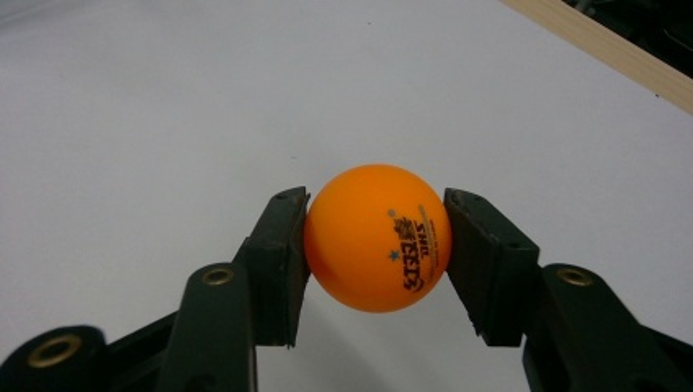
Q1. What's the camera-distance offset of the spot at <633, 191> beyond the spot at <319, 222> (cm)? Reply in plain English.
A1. I'd say 13.6 cm.

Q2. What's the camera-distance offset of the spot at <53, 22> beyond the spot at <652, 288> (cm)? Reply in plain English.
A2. I'd say 3.7 cm.

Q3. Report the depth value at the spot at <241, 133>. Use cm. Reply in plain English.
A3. 20.5 cm, roughly.

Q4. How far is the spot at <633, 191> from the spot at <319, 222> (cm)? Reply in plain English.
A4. My estimate is 23.0 cm.

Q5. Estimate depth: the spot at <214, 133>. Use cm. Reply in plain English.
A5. The spot at <214, 133> sits about 20.2 cm away.

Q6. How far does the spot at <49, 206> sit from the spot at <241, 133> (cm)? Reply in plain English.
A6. Roughly 9.9 cm.

